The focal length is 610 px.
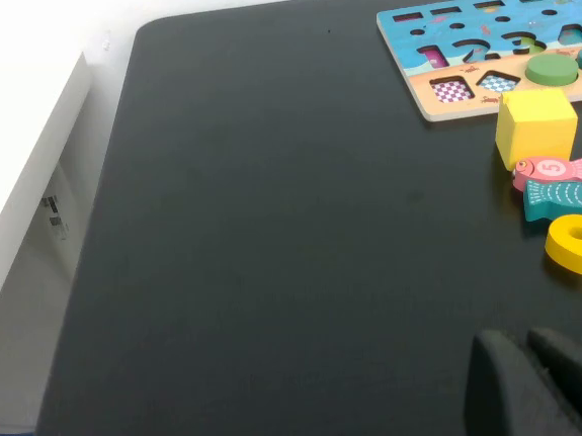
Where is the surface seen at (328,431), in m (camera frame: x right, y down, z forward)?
(0.015, 0.086, 0.248)

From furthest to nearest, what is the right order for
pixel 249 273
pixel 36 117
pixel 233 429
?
pixel 36 117 > pixel 249 273 > pixel 233 429

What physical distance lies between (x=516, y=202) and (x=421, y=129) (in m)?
0.09

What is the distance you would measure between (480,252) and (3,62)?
50.6 centimetres

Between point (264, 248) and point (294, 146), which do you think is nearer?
point (264, 248)

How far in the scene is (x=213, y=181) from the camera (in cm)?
39.4

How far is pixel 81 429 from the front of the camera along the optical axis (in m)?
0.26

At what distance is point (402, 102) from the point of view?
44.8cm

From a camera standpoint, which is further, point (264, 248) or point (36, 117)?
point (36, 117)

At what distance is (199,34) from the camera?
58.5 centimetres

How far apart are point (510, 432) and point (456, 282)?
23.2 cm

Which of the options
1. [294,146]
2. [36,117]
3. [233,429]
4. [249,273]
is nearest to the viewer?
[233,429]

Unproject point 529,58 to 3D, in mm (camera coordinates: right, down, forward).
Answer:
(182, -122, 476)

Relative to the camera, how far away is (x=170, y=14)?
0.62 metres

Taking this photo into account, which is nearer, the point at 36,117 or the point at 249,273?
the point at 249,273

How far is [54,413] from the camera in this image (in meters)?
0.27

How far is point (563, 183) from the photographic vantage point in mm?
338

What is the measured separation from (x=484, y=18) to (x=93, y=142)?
419 mm

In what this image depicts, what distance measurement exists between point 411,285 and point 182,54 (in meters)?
0.35

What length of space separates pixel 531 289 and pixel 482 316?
0.099 feet

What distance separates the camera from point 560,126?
1.152 feet

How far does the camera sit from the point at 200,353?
28.5cm

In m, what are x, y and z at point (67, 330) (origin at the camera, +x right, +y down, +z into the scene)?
(-0.111, 0.056, 0.306)
